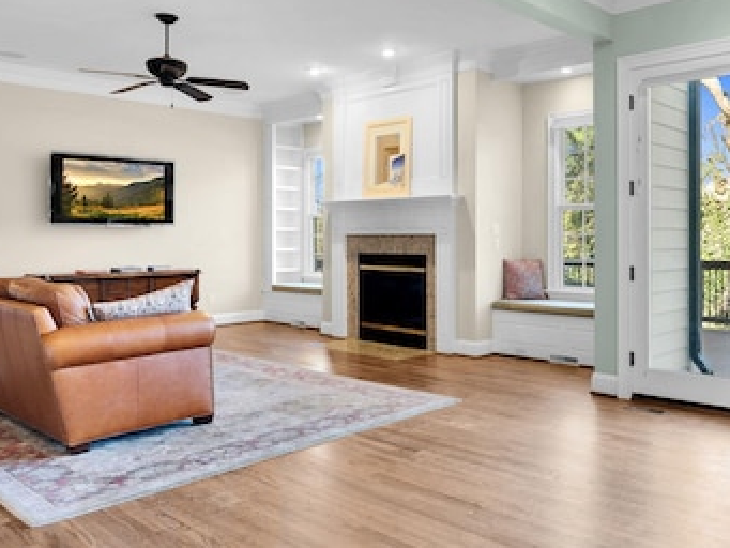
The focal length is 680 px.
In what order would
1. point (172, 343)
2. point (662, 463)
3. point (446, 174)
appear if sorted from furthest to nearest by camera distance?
1. point (446, 174)
2. point (172, 343)
3. point (662, 463)

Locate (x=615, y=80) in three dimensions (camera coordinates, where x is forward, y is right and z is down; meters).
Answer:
(4.53, 1.75, -1.36)

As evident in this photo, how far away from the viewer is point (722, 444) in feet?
11.3

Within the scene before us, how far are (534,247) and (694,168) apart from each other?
2.52m

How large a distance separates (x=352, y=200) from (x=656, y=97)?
3692mm

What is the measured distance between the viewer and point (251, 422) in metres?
4.25

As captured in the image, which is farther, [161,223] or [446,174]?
[161,223]

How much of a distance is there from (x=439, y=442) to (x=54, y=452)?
200 centimetres

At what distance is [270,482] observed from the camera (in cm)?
324

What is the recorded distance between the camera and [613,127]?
14.9 ft

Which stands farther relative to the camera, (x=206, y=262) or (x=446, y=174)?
(x=206, y=262)

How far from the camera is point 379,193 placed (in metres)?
7.15

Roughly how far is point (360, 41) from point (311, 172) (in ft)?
11.5

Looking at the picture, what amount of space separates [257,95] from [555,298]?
176 inches

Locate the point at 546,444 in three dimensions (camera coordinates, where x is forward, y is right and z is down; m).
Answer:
(3.59, 0.99, 0.92)

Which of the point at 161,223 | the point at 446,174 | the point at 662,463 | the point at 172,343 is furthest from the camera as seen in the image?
the point at 161,223

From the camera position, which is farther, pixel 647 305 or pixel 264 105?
pixel 264 105

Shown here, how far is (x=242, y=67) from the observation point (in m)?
7.11

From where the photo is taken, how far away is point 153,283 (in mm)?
7965

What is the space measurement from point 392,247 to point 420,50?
78.8 inches

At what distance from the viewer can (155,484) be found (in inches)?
129

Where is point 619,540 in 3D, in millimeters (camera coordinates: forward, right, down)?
(2400, 933, 974)

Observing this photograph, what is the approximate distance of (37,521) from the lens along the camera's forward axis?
291cm
